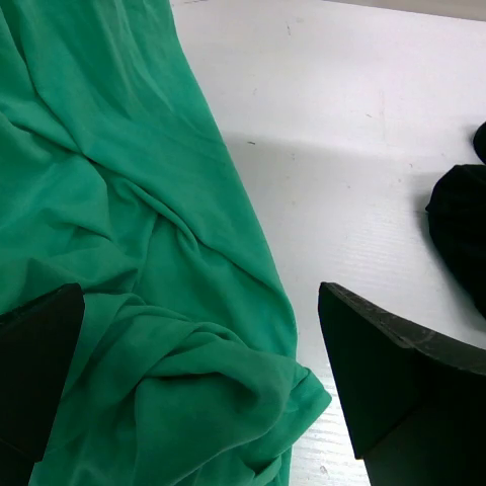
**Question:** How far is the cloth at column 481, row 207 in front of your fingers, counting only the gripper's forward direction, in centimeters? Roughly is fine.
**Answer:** 9 cm along the approach axis.

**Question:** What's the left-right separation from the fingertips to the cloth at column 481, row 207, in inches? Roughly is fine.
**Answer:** Roughly 7 in right.

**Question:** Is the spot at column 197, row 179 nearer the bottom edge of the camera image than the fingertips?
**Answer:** No.

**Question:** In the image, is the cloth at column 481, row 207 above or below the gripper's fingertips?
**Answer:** The cloth at column 481, row 207 appears above the gripper's fingertips in the image.

